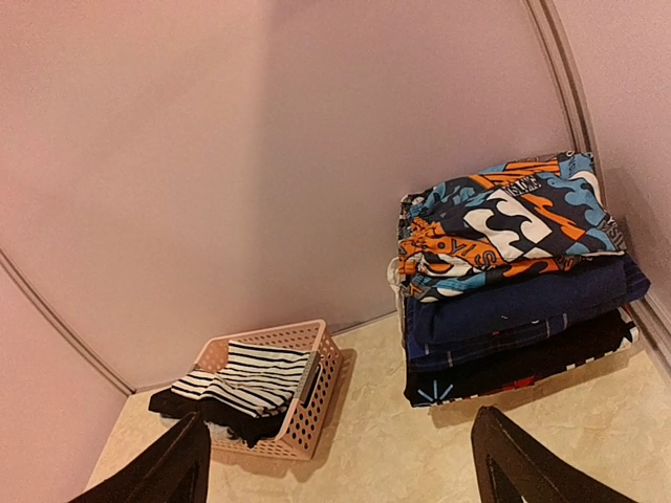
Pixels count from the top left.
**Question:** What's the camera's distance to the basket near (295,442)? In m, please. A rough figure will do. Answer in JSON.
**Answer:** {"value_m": 0.41}

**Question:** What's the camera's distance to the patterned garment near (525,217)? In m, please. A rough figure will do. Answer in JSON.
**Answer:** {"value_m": 0.31}

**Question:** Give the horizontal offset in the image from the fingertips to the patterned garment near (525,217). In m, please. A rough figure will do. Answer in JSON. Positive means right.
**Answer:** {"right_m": 0.18}

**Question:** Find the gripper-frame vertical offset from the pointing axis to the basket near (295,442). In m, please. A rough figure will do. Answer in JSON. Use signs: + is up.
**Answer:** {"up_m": -0.31}

